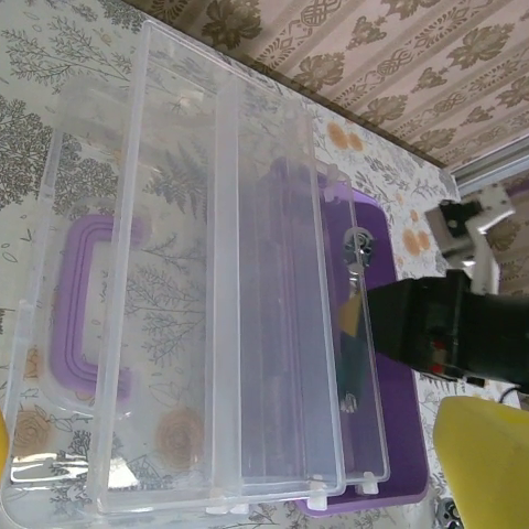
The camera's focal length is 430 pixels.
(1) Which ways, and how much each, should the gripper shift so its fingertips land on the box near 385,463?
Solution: Right by 10.8 cm, down by 16.0 cm, forward by 12.0 cm.
